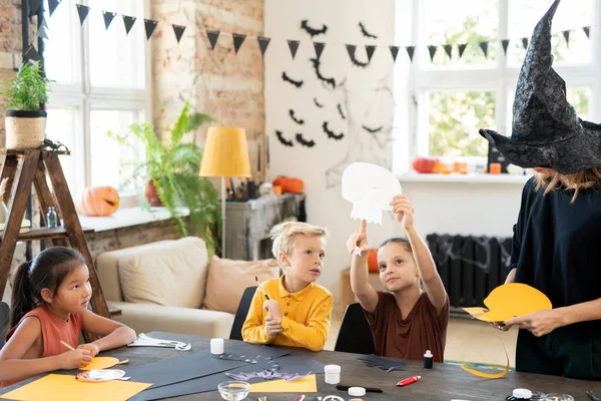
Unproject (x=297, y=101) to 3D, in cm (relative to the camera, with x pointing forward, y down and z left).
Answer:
(597, -80, 2)

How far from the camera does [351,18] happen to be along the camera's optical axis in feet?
18.8

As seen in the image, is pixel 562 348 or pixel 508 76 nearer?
pixel 562 348

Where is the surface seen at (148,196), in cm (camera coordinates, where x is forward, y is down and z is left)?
(496, -2, 102)

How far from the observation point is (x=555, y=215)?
6.91 ft

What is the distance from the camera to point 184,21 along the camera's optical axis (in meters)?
5.11

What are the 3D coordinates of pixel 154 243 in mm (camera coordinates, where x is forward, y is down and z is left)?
(4488, 259, 886)

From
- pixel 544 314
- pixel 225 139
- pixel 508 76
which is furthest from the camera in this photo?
pixel 508 76

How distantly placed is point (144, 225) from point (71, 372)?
2656 millimetres

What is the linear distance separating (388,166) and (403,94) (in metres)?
0.60

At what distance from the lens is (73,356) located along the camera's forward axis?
2.25 metres

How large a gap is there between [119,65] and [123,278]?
1674 mm

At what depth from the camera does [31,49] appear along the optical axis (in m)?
3.65

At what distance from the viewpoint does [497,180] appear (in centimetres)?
546

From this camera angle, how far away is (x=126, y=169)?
4.99 m

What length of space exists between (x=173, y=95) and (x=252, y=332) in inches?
119

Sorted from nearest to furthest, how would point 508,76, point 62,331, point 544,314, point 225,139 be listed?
1. point 544,314
2. point 62,331
3. point 225,139
4. point 508,76

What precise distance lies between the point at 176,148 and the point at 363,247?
2726 millimetres

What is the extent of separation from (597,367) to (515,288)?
0.31 meters

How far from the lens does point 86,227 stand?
3830 millimetres

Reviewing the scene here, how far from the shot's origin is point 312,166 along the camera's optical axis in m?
5.98

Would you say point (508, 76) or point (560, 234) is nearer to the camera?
point (560, 234)

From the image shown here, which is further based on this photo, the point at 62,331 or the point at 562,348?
the point at 62,331
